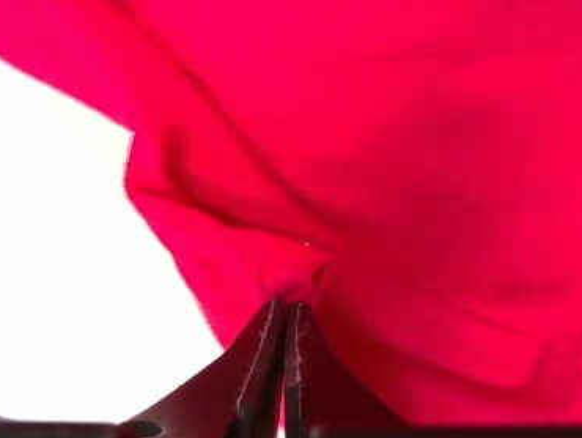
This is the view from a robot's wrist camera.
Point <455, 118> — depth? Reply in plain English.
Point <455, 118> sits about 152 millimetres away.

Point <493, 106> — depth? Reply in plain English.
Point <493, 106> sits about 147 millimetres away.

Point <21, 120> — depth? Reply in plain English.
Point <21, 120> sits about 211 millimetres away.

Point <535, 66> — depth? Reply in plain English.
Point <535, 66> sits about 140 millimetres away.

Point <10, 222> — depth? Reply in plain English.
Point <10, 222> sits about 238 millimetres away.

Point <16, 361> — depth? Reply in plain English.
Point <16, 361> sits about 279 millimetres away.

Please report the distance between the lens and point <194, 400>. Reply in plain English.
I'd estimate 87 millimetres.

